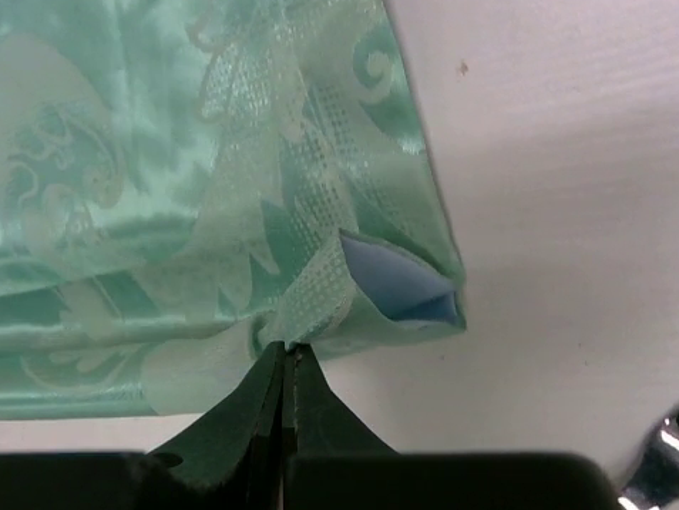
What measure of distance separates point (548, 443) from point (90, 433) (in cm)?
20.2

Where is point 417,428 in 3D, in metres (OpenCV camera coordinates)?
(0.027, 0.059, 0.191)

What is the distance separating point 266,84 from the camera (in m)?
0.175

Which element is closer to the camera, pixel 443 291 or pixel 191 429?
pixel 191 429

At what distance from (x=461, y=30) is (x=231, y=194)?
3.48 inches

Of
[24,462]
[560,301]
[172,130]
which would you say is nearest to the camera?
[24,462]

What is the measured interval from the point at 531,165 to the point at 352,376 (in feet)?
0.305

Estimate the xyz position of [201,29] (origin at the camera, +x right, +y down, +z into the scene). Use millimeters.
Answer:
(-44, -71, 178)

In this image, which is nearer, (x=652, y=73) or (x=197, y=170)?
(x=652, y=73)

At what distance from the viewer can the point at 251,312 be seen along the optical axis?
7.99 inches

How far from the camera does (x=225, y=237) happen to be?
7.74 inches

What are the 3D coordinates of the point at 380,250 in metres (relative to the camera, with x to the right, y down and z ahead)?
(0.012, -0.001, 0.168)

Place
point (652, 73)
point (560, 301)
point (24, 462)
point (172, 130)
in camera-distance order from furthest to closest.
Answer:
point (172, 130)
point (560, 301)
point (652, 73)
point (24, 462)

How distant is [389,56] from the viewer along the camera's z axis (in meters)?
0.156

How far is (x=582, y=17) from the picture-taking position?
13.8 cm

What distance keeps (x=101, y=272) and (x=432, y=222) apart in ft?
0.459

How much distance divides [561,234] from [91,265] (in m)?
0.177

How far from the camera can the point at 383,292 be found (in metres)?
0.166

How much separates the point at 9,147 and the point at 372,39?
0.532 ft

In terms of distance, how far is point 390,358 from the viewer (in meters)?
0.188

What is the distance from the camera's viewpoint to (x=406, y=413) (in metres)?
0.191

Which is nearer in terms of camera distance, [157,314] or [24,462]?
[24,462]

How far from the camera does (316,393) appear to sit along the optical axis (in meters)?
0.102
